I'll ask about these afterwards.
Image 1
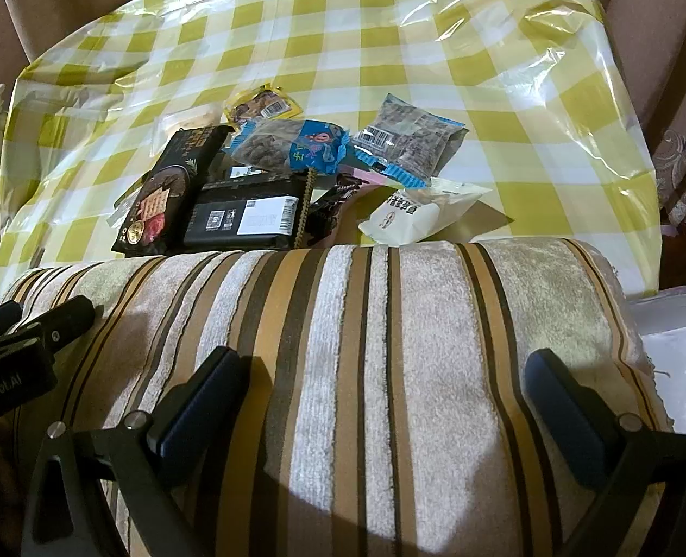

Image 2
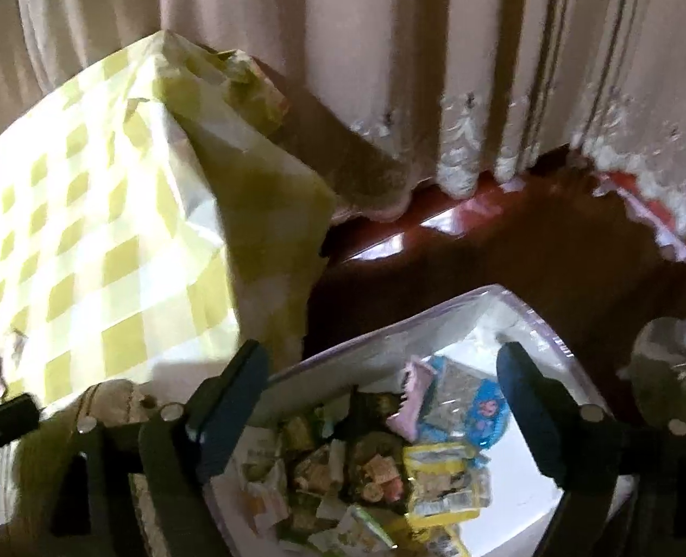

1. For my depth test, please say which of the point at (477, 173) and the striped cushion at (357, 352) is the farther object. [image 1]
the point at (477, 173)
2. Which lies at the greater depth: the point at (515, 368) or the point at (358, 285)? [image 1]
the point at (358, 285)
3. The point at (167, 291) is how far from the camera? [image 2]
0.294 metres
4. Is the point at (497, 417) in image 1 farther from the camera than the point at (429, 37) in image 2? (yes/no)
no
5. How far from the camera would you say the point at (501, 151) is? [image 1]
0.265 metres
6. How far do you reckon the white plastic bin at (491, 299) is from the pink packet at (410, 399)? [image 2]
0.126 metres
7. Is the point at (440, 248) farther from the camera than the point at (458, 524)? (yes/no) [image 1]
yes
